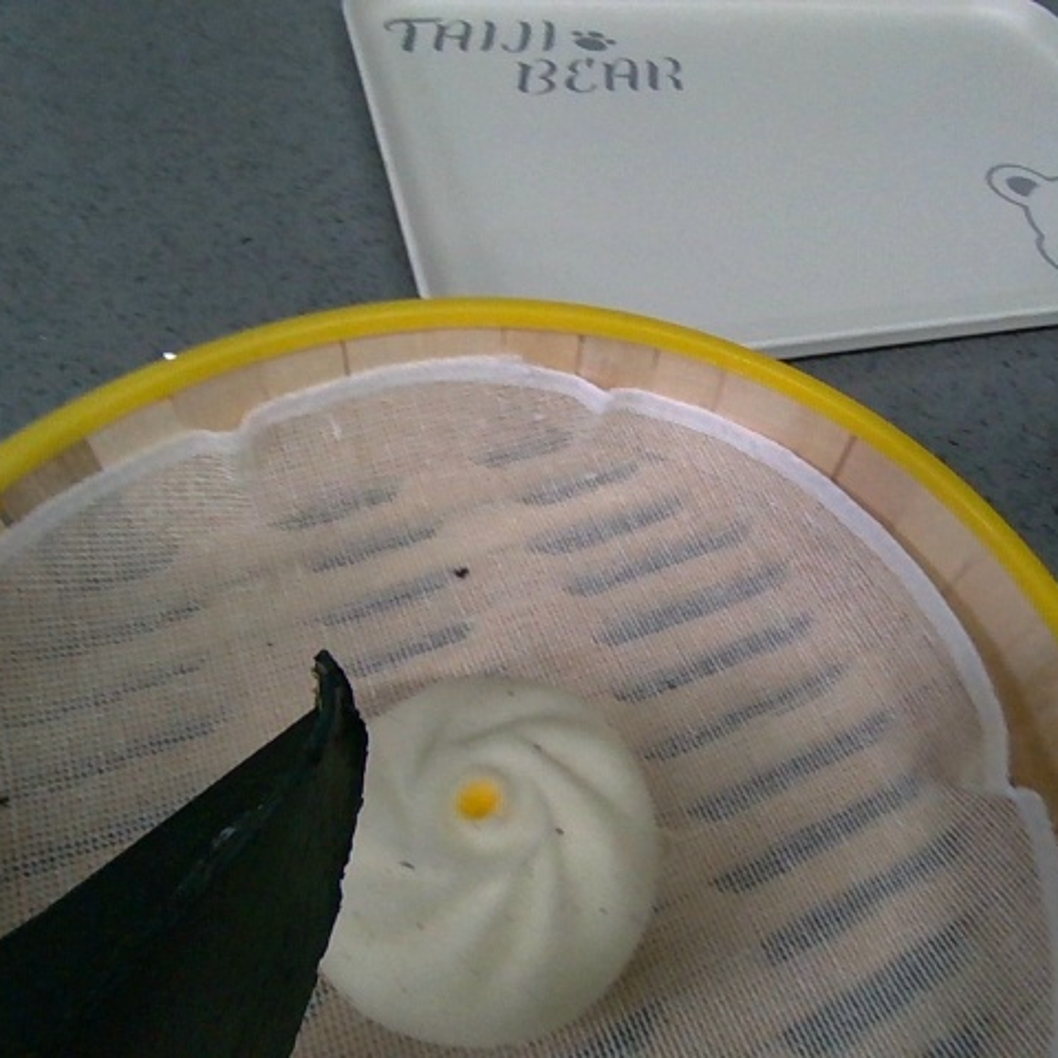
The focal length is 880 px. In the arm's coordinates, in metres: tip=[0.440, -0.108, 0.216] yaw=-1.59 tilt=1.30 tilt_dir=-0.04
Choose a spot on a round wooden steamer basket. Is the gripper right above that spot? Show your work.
Round wooden steamer basket: pixel (1050, 671)
Going straight down, the gripper lands at: (657, 949)
Gap right in the picture ≈ 0.072 m
Gap up in the picture ≈ 0.043 m
Picture right, in the arm's axes = (cos(yaw), sin(yaw)) = (cos(-1.59), sin(-1.59)) = (-0.019, -1.000)
Picture up, in the arm's axes = (-sin(yaw), cos(yaw)) = (1.000, -0.019)
Move = gap right * picture right + gap up * picture up = 0.072 * (-0.019, -1.000) + 0.043 * (1.000, -0.019) = (0.042, -0.073) m
Target = tip + move = (0.440, -0.108) + (0.042, -0.073) = (0.482, -0.181) m
Distance to move = sqrt(0.042^2 + (-0.073)^2) = 0.084 m
Lined up (within 0.02 m)? 0.084 >= 0.02, so no
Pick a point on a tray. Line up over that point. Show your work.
Tray: pixel (554, 122)
Going straight down, the gripper lands at: (657, 949)
Gap right in the picture ≈ -0.043 m
Gap up in the picture ≈ 0.321 m
Picture right, in the arm's axes = (cos(yaw), sin(yaw)) = (cos(-1.59), sin(-1.59)) = (-0.019, -1.000)
Picture up, in the arm's axes = (-sin(yaw), cos(yaw)) = (1.000, -0.019)
Move = gap right * picture right + gap up * picture up = -0.043 * (-0.019, -1.000) + 0.321 * (1.000, -0.019) = (0.322, 0.037) m
Target = tip + move = (0.440, -0.108) + (0.322, 0.037) = (0.762, -0.071) m
Distance to move = sqrt(0.322^2 + 0.037^2) = 0.324 m
Lined up to begin with (within 0.02 m)? 0.324 >= 0.02, so no
